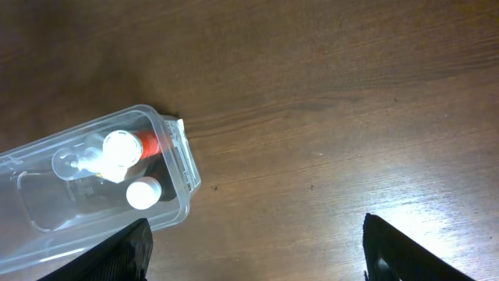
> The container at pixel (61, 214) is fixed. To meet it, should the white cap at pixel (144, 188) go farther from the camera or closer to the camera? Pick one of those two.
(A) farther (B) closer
A
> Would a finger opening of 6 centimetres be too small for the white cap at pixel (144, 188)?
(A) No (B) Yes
A
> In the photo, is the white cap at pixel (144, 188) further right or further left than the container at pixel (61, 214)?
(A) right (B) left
A
